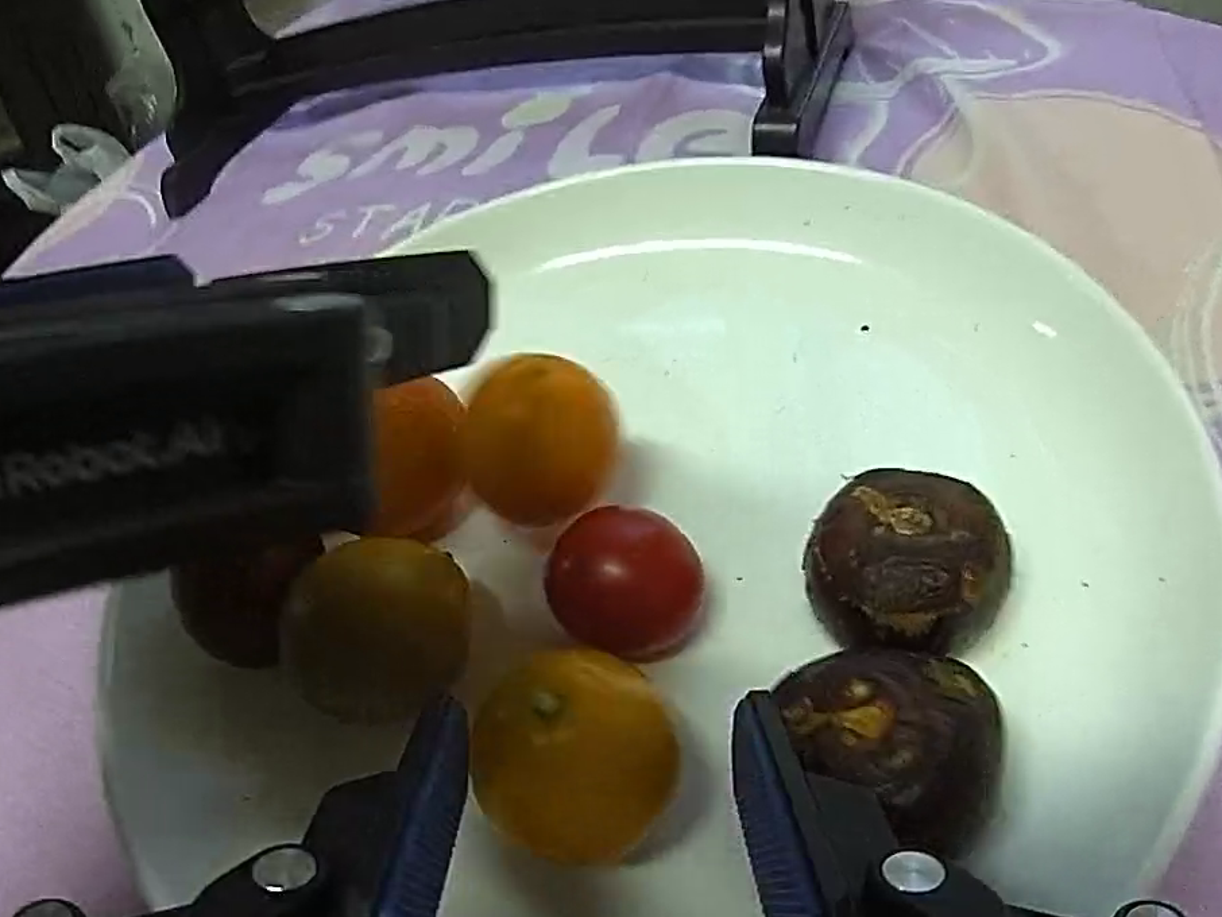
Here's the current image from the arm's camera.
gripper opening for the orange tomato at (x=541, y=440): 3 centimeters
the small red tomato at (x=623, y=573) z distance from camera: 16 centimeters
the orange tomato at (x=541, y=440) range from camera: 17 centimeters
